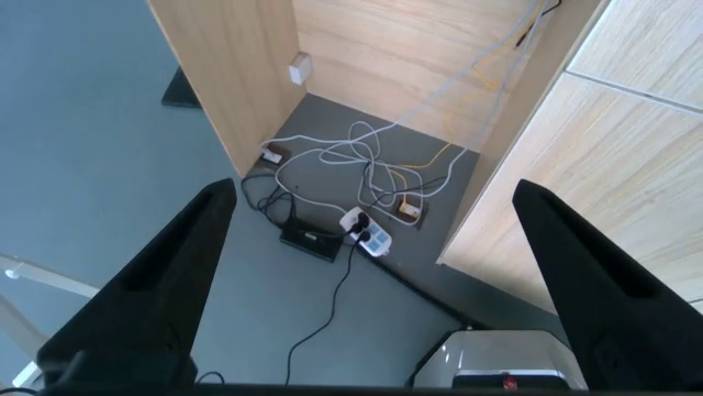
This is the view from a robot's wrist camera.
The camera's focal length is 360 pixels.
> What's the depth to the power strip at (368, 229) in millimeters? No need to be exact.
roughly 1120 mm
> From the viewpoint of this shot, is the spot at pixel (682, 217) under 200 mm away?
nope
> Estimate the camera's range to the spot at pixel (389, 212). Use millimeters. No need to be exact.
roughly 1155 mm
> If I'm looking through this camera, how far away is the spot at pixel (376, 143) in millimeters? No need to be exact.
roughly 1261 mm
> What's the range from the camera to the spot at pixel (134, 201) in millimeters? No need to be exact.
roughly 1195 mm
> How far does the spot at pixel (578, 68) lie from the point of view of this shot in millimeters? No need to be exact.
roughly 439 mm
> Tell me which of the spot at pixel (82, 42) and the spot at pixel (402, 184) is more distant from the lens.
the spot at pixel (82, 42)
